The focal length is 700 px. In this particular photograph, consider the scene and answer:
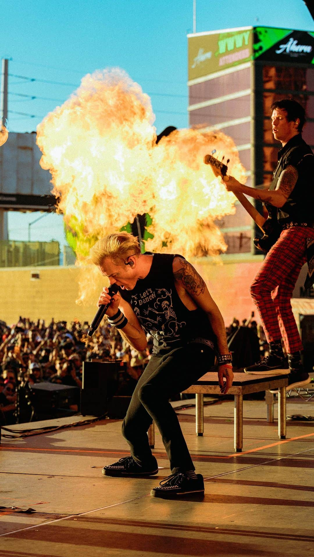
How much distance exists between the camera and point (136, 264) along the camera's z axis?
15.5 feet

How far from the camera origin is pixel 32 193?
2122 inches

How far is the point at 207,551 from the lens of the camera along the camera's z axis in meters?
3.40

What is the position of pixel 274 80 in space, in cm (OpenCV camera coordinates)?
(710, -1197, 4212)

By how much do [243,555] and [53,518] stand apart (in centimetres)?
127

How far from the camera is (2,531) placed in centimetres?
382

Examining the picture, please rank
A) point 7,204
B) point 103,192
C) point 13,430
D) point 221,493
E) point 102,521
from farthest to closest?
point 7,204
point 103,192
point 13,430
point 221,493
point 102,521

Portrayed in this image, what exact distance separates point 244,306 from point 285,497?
1152 inches

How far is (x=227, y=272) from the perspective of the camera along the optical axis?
1340 inches

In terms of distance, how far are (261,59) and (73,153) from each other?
35.3 meters

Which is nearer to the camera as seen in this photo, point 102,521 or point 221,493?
point 102,521

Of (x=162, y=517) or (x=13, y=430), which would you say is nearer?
(x=162, y=517)

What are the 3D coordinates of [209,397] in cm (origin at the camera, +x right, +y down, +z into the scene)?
(90, 203, 1184)

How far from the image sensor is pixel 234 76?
47469 millimetres

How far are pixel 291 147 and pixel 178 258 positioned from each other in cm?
144

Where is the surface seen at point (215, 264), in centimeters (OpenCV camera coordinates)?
(293, -67, 3459)

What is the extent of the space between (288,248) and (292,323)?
28.7 inches

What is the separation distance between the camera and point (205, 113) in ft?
172

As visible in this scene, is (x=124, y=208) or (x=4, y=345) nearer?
(x=124, y=208)

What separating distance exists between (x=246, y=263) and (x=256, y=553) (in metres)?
30.3

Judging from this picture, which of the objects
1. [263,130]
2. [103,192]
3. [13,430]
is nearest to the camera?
[13,430]

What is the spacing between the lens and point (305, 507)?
4277 millimetres

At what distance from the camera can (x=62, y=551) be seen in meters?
3.43
